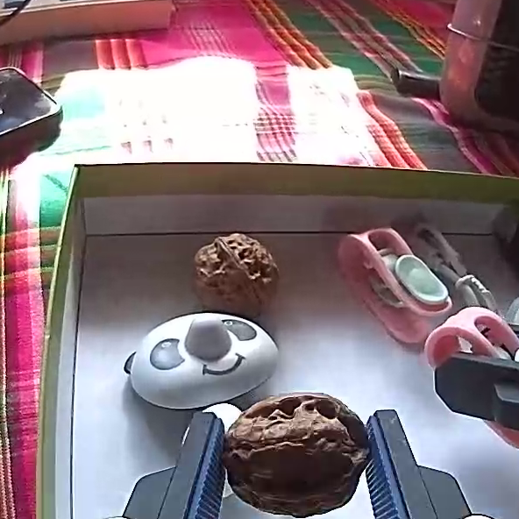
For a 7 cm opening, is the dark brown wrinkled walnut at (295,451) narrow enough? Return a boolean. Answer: True
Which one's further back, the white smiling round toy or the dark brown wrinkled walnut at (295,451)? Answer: white smiling round toy
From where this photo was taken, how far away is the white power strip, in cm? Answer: 32.0
